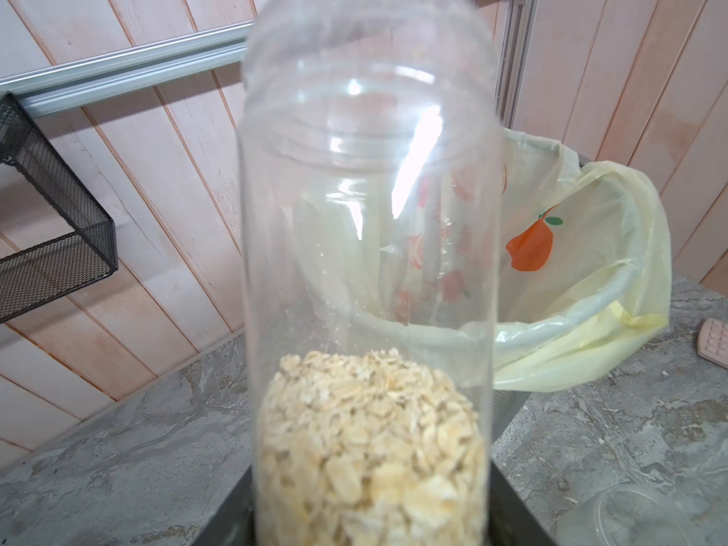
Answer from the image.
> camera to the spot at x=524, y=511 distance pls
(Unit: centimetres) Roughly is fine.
6 centimetres
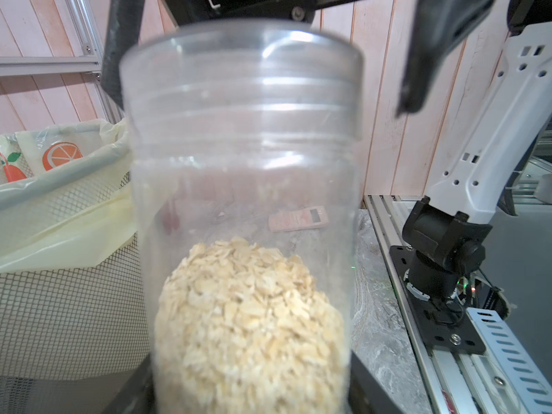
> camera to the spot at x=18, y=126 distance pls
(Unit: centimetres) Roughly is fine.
44 centimetres
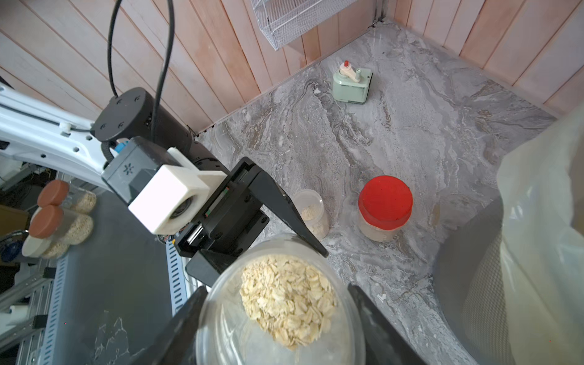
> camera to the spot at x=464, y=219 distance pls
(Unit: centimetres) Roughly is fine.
38 centimetres
